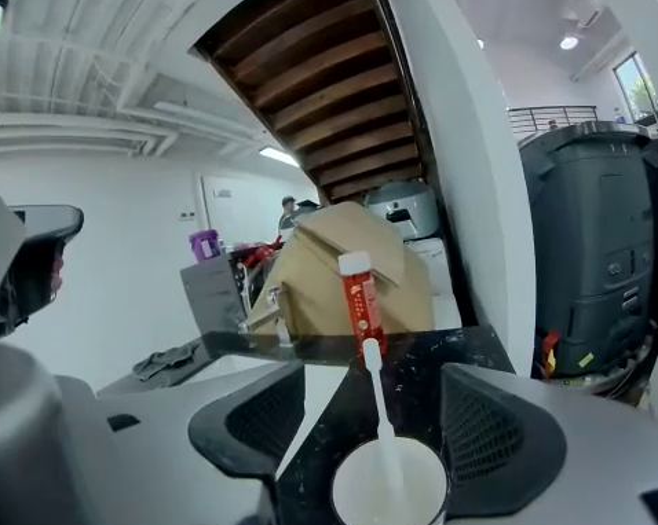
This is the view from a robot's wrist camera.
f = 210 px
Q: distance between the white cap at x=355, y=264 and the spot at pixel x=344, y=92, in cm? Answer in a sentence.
distance from the white cap at x=355, y=264 to the spot at pixel x=344, y=92 is roughly 166.9 cm
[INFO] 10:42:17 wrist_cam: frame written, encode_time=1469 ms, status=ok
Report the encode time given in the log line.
1469 ms
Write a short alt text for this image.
A wide-angle view from a gripper facing a red tube with a white cap on a dark speckled surface, in a cluttered room beneath wooden stairs.
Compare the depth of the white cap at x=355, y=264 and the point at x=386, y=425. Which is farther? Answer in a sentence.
Comparing the point at x=386, y=425 and the white cap at x=355, y=264, the more distant object is the white cap.
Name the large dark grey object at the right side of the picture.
A plastic wheeled bin
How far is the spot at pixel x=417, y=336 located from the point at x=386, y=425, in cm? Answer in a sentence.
From the spot at pixel x=417, y=336 to the point at x=386, y=425 it is 30.0 cm.
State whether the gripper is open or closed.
Open
